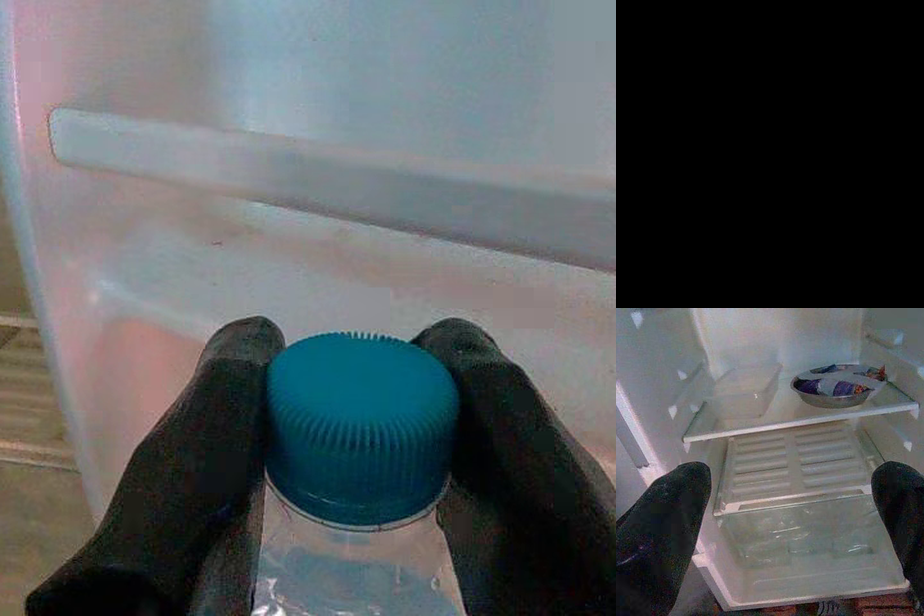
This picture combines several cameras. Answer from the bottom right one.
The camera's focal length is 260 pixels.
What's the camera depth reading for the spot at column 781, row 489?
514 mm
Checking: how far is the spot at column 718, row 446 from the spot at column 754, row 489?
157 mm
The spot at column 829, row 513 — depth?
560 mm
